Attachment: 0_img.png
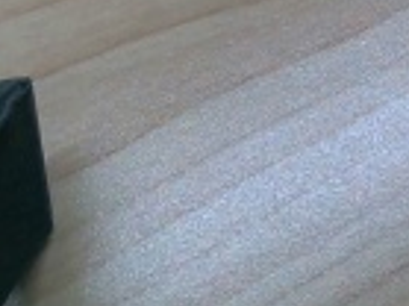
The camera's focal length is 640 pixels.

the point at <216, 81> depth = 10.9 cm
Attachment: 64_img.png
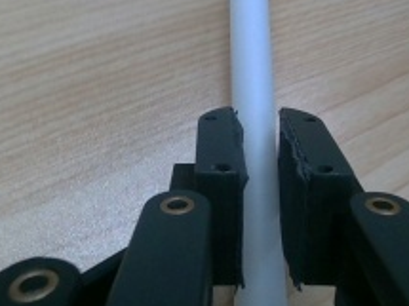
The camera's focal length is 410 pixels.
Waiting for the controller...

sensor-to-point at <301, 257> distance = 8.3 cm
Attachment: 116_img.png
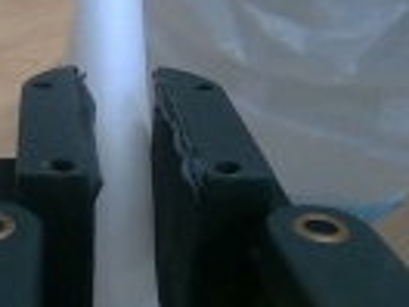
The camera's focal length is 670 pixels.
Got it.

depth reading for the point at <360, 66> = 22.5 cm
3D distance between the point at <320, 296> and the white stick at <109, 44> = 6.2 cm
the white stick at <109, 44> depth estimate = 11.4 cm
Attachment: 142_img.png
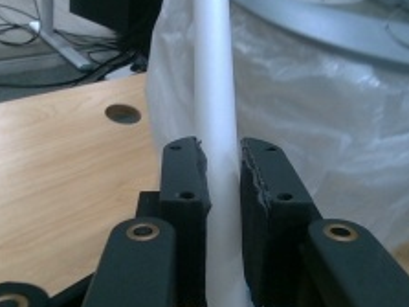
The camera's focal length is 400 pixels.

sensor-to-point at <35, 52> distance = 188.4 cm
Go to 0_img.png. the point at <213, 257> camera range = 9.9 cm
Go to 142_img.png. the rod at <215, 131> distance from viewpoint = 11.6 cm
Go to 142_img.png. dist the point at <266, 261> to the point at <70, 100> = 50.6 cm
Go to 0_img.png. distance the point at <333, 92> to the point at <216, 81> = 2.0 cm
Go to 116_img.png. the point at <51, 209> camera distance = 8.2 cm
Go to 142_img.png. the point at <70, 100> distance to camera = 54.0 cm
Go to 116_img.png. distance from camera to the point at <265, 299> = 8.3 cm
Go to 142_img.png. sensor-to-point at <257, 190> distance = 9.0 cm
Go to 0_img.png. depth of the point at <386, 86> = 10.5 cm
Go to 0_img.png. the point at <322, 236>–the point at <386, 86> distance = 2.8 cm
